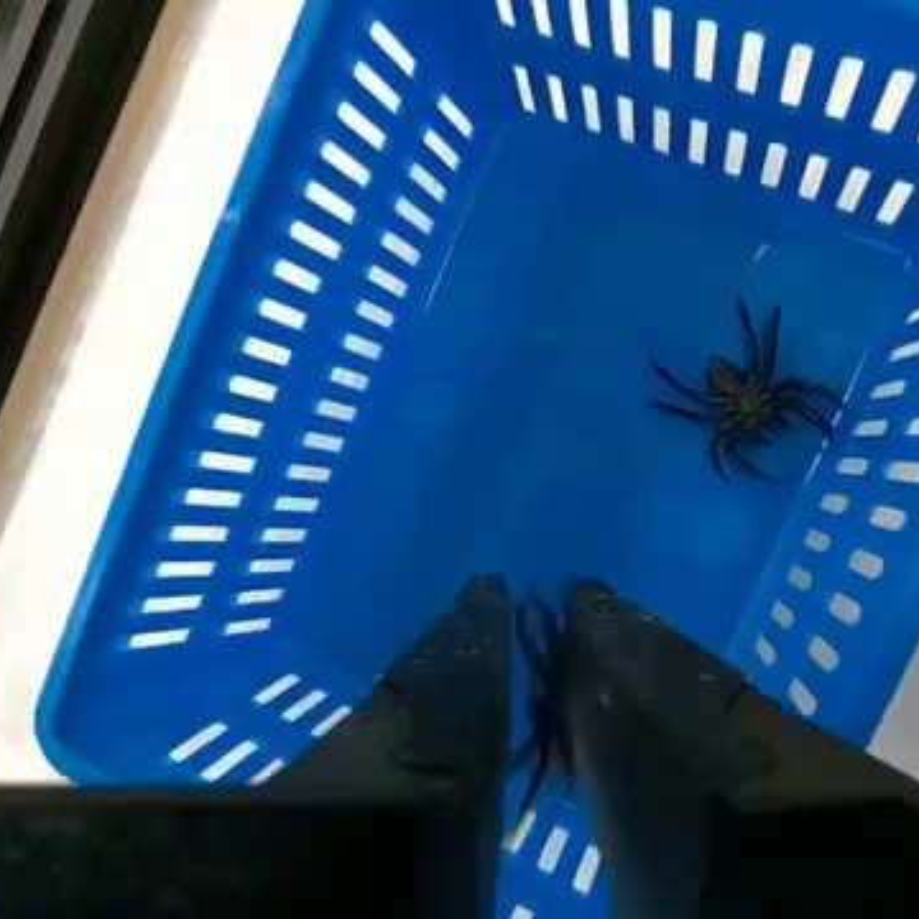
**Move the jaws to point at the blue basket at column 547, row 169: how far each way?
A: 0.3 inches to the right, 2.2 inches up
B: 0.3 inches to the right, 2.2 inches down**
A

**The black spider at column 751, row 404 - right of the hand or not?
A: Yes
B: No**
A

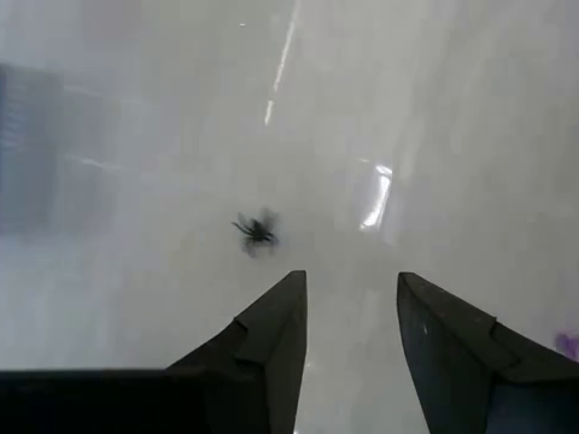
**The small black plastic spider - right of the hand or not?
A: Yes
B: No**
B

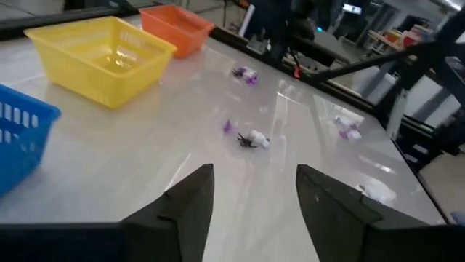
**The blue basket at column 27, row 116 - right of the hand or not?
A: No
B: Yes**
A

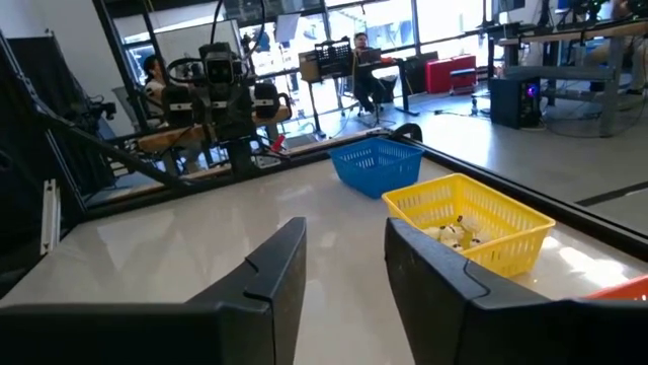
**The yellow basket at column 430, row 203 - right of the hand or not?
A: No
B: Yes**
B

